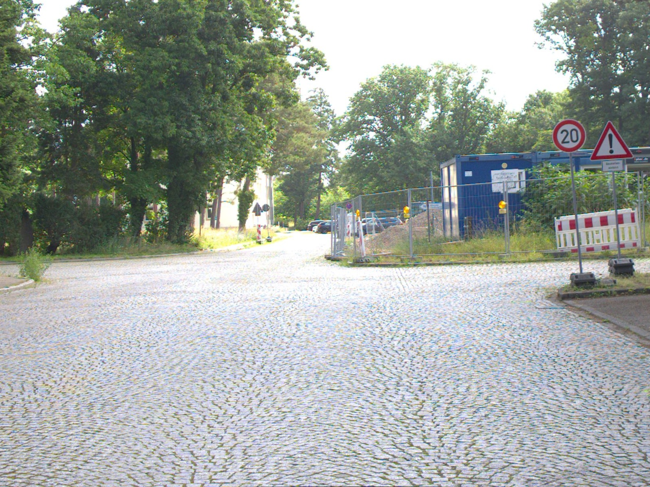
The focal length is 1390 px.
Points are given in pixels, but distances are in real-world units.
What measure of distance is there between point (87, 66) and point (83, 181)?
19.8 feet

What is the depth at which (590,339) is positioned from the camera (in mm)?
16798

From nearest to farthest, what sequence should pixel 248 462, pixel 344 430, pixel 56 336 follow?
pixel 248 462
pixel 344 430
pixel 56 336

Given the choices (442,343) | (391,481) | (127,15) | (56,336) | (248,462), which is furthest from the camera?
(127,15)

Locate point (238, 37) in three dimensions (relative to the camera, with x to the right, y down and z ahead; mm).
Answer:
(-4429, -10463, 71122)

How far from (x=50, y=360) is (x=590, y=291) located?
1202 cm

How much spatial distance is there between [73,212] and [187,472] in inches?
2531

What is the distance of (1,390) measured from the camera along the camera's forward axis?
12352 mm

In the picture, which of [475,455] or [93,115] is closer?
[475,455]

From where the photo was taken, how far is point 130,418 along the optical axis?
10644mm

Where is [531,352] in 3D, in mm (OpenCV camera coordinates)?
(2289, 1198, 15421)

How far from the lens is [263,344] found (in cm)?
1641

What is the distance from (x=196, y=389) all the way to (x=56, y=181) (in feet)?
202

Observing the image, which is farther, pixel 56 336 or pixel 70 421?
pixel 56 336

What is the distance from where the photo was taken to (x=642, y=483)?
779 cm

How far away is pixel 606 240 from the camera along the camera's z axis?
36.9 m

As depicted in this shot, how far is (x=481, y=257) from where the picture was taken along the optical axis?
36.5 meters

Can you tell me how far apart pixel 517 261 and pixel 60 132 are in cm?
4233

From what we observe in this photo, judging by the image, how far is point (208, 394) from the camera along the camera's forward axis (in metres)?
11.9

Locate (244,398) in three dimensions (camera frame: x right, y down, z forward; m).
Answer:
(-0.67, 1.28, 11.58)

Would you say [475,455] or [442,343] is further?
[442,343]

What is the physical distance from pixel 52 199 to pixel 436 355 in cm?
5879

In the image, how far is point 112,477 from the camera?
8.08 m
